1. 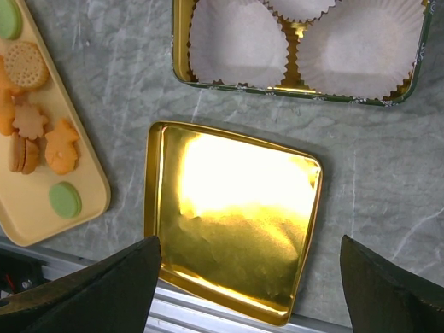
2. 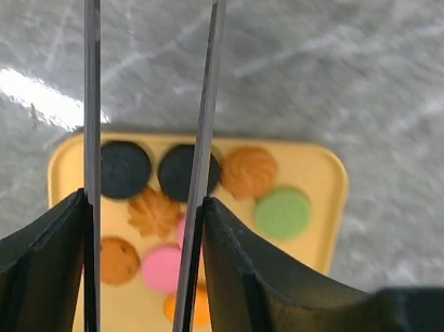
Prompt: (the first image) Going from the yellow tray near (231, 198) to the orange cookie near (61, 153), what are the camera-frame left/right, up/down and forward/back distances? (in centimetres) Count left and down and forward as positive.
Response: [19.6, -5.1, 4.9]

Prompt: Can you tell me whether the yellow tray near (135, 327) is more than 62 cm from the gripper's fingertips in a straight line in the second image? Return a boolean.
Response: false

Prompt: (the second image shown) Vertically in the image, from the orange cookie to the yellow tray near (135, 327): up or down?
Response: down

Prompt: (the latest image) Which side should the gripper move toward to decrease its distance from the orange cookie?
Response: left

